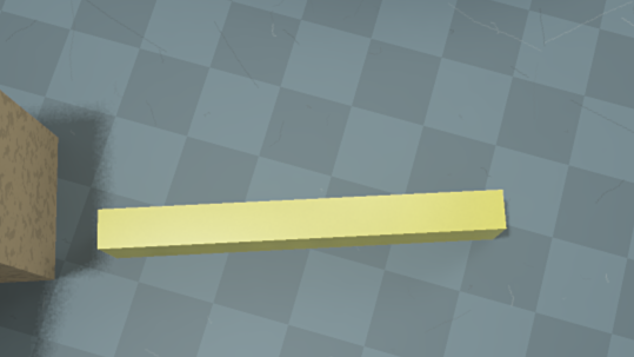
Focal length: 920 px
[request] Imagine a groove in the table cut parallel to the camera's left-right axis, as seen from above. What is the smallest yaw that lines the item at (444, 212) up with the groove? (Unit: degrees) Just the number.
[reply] 3
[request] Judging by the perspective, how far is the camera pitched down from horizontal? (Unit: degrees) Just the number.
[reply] 78
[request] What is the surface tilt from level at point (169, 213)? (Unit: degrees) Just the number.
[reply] 0
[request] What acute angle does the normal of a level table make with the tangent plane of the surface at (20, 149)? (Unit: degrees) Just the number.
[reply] 0
